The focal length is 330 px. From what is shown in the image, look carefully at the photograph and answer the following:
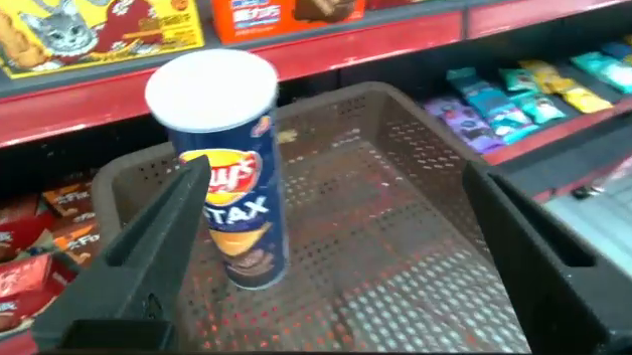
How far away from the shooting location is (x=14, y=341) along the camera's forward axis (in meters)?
0.51

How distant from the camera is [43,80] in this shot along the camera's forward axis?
0.931 feet

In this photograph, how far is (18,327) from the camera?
20.16 inches

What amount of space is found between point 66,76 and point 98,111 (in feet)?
0.12

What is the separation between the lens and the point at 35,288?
47.1 centimetres

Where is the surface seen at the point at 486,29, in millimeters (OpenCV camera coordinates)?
(236, -205, 451)

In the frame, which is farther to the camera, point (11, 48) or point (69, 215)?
point (69, 215)

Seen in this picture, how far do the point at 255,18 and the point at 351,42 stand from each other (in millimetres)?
110

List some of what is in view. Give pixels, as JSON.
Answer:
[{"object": "brown basket", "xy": [418, 207]}, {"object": "chip can", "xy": [232, 169]}]

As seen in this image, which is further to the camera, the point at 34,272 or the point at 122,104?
the point at 34,272

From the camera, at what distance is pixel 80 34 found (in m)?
0.28

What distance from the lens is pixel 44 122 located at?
295 mm

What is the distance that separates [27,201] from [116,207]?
0.40 meters

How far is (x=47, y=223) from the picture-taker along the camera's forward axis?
558 millimetres

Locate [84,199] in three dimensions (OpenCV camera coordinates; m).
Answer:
(-0.387, 0.037, 0.543)

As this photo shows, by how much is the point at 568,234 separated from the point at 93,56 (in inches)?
14.56

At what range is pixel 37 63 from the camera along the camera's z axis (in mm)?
283

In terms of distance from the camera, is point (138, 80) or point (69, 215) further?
point (69, 215)
